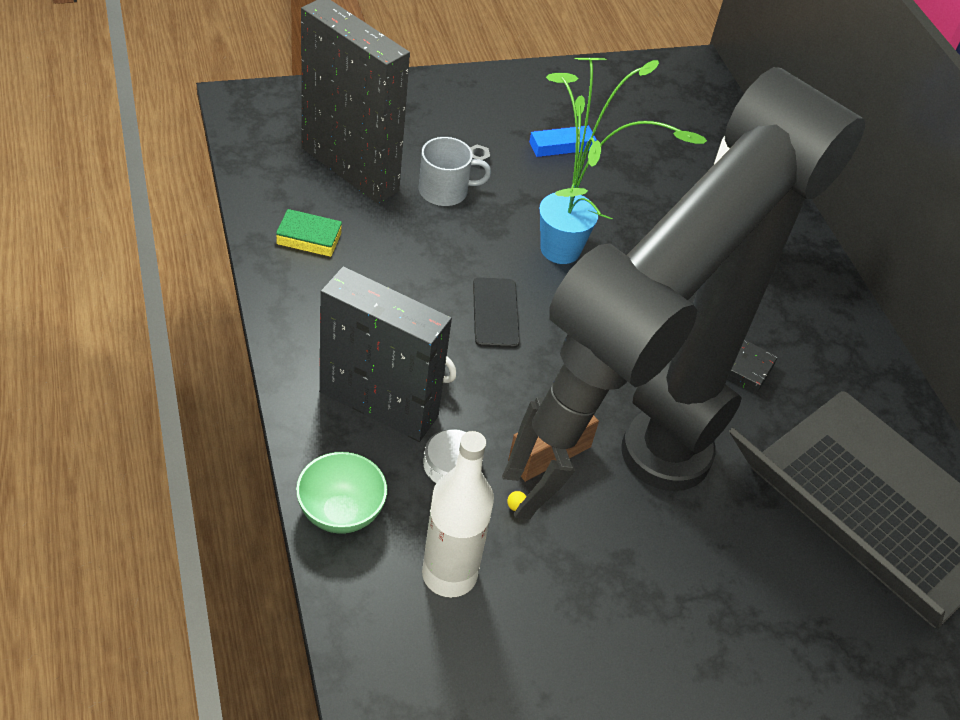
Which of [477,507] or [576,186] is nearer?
[477,507]

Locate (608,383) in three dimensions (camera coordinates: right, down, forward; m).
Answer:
(0.134, 0.025, 1.249)

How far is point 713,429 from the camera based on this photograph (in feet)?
5.49

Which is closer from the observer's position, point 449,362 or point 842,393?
point 449,362

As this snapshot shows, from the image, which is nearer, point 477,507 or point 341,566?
point 477,507

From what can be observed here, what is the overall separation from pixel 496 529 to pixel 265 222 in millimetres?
699

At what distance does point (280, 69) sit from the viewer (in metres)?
3.72

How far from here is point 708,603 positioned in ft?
5.38

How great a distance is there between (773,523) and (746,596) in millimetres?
136

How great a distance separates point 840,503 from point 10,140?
2.60 metres

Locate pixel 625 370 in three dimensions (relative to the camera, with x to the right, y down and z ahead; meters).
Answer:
(0.146, 0.011, 1.201)

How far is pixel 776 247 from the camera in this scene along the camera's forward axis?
142.5 cm

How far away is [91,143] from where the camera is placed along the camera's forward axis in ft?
11.18

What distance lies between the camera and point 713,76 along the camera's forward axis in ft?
7.99

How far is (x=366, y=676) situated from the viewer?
4.975 feet

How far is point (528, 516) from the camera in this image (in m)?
1.38

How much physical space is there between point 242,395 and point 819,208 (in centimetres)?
142.9
